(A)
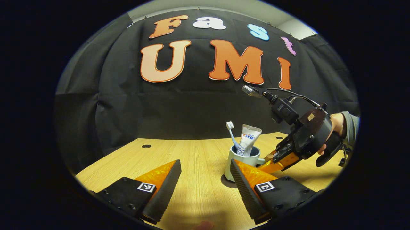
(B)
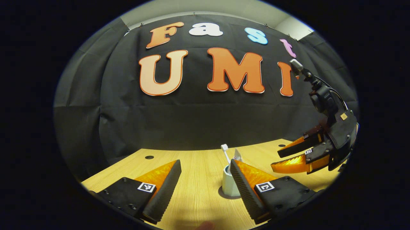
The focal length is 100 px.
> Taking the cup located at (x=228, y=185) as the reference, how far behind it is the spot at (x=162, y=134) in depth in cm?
36.2
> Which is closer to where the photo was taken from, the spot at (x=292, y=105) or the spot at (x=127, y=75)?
spot at (x=127, y=75)
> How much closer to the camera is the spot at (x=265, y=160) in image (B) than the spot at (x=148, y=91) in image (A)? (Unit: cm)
9.1
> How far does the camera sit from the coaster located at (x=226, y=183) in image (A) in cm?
22.5
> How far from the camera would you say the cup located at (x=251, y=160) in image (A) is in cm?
21.5
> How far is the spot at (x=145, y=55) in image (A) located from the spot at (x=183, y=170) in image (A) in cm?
68.5
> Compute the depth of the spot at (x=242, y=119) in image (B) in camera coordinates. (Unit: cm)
60.0
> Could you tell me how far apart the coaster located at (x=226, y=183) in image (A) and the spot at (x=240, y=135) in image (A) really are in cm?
47.8
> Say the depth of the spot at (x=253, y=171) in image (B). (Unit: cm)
9.9
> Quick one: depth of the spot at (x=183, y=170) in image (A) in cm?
29.0
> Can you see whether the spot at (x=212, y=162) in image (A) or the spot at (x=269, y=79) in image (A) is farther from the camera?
spot at (x=269, y=79) in image (A)
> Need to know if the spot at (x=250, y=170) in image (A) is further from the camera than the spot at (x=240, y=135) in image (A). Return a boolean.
false
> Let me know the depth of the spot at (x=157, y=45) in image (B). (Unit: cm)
44.7
